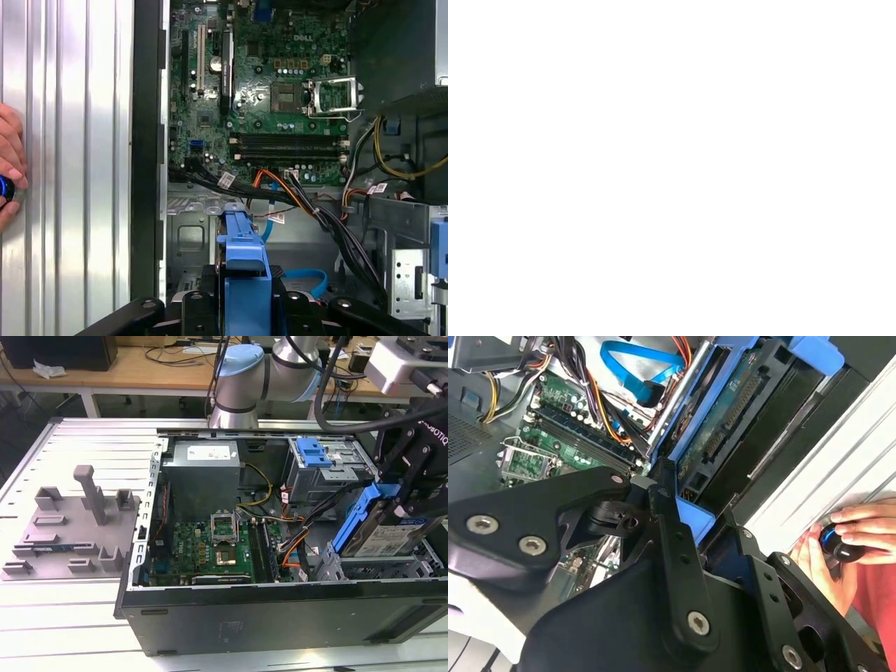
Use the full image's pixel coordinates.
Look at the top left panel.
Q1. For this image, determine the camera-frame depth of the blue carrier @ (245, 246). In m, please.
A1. 0.132 metres

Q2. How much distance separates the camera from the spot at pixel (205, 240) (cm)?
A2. 38.7 centimetres

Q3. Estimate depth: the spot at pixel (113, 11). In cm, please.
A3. 38.9 centimetres

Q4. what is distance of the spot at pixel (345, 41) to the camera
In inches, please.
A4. 15.1 inches

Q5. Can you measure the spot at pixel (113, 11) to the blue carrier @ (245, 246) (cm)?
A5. 40.2 centimetres

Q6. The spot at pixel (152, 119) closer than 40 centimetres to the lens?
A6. yes

